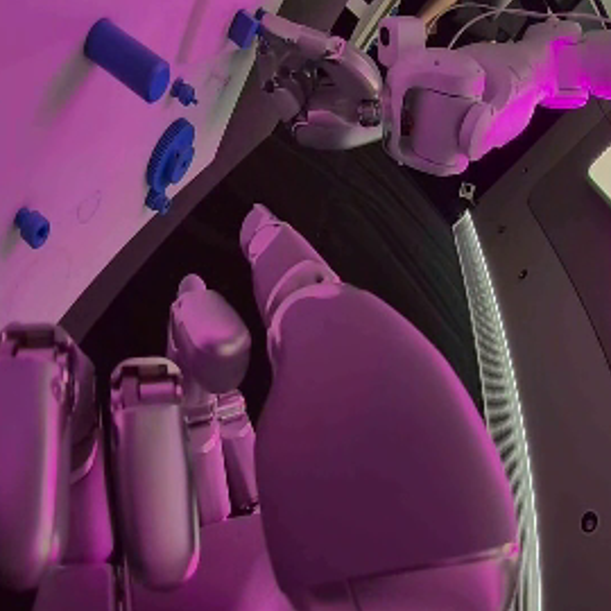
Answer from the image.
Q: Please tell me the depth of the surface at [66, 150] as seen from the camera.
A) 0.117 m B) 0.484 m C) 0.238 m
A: A
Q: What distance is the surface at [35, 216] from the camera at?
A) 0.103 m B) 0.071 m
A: A
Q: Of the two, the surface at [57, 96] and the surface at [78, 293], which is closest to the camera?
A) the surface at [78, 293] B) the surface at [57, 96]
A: B
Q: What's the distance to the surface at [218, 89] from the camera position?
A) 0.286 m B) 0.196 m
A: A
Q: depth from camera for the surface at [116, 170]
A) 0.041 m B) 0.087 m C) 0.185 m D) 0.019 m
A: C
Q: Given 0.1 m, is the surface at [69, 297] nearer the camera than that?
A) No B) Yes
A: A
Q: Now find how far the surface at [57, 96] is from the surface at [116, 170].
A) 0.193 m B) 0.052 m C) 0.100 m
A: C
